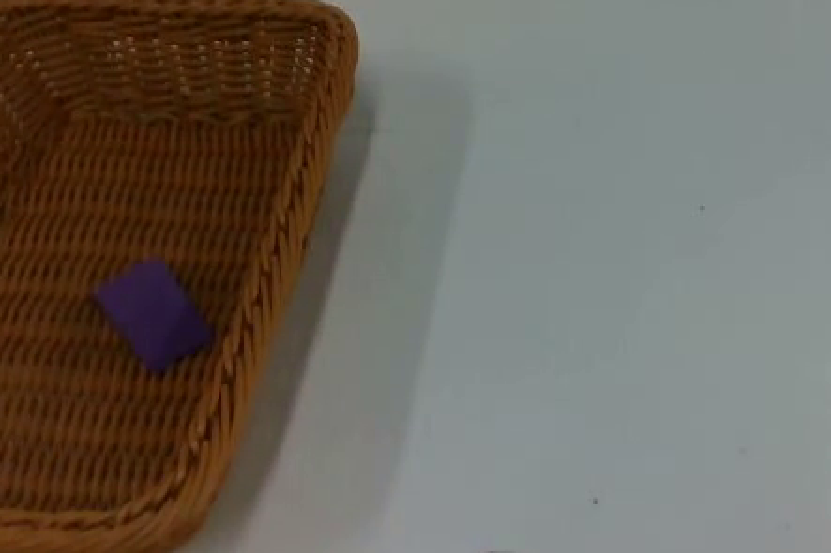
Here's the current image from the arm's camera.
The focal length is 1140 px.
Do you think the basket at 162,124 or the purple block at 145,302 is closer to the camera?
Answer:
the purple block
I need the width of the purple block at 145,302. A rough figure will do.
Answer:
3 centimetres
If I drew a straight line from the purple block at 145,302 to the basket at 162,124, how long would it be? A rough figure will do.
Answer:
15 centimetres
